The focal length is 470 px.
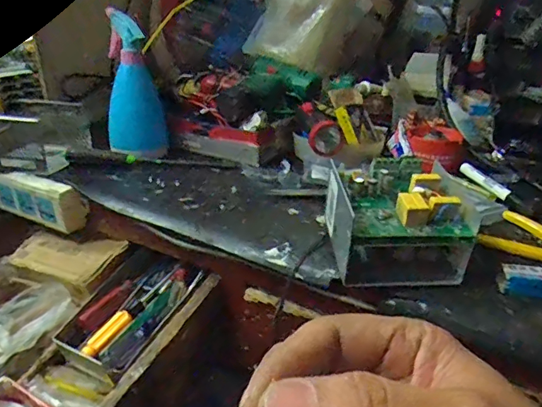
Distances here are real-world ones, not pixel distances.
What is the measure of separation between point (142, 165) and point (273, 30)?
0.351 metres

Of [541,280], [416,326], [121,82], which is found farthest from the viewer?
[121,82]

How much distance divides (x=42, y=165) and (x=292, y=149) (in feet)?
1.115

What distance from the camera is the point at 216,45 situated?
90.8cm

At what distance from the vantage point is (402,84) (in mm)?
792

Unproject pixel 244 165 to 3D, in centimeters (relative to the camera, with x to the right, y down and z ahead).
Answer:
(-3.6, -5.4, 66.1)

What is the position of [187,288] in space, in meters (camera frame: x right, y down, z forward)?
(-0.100, 0.101, 0.570)

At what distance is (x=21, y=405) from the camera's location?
1.531ft

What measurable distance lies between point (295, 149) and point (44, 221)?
358 millimetres

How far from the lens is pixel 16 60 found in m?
0.872

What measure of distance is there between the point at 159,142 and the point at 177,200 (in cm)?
11.8

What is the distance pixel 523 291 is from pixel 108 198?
47.6 cm

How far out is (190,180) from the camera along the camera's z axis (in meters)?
0.636

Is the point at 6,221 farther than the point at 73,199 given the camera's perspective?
Yes

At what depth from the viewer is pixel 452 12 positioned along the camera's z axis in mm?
890

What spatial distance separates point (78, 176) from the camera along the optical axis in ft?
2.092

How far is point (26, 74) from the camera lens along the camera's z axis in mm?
865

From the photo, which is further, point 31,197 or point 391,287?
point 31,197

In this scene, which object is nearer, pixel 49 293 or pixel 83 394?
pixel 83 394

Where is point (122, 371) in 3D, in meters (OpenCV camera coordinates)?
(-0.148, 0.168, 0.479)

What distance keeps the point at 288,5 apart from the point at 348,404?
30.10 inches

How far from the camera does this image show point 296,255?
18.90 inches

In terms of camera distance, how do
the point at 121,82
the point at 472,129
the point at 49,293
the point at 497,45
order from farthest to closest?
the point at 497,45
the point at 472,129
the point at 121,82
the point at 49,293
